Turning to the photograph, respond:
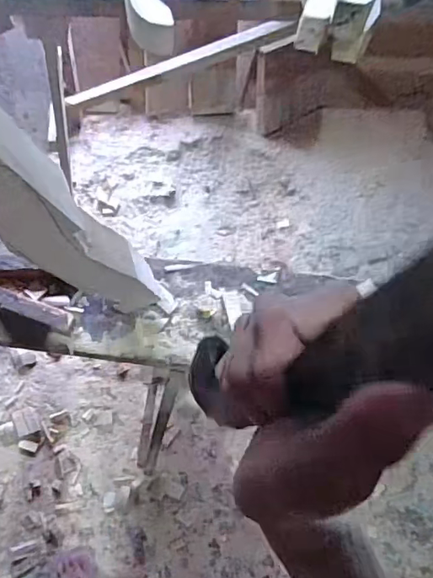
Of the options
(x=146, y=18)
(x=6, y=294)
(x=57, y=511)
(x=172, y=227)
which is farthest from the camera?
(x=172, y=227)

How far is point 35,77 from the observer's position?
1.744m

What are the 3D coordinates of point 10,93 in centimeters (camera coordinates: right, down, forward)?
(-70.1, -65.8, 173.3)

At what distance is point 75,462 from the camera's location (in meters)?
1.445

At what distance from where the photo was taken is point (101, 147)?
1915 millimetres

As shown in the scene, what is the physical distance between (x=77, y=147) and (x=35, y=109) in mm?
191

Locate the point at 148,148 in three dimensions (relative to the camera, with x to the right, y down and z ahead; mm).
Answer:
(-261, -515, 1942)

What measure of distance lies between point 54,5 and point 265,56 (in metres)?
0.878

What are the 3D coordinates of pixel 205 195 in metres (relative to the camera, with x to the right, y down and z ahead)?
(-0.051, -0.335, 1.908)

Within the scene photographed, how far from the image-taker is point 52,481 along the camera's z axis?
1.409 metres

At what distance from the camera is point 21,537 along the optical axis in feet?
4.396

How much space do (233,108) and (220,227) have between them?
494 mm

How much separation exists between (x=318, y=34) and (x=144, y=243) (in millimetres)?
881

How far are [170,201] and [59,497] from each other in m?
1.066

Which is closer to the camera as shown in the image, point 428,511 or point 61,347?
point 61,347

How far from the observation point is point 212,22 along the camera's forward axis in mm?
1739

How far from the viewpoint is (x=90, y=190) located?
1851 millimetres

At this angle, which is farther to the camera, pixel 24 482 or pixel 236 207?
pixel 236 207

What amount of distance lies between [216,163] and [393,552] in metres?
1.400

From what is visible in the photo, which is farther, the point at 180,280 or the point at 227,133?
the point at 227,133

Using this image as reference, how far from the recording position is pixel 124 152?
1921mm

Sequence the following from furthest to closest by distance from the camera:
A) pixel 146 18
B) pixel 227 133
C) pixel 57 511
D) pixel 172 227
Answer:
pixel 227 133
pixel 172 227
pixel 57 511
pixel 146 18

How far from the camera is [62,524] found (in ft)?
4.488
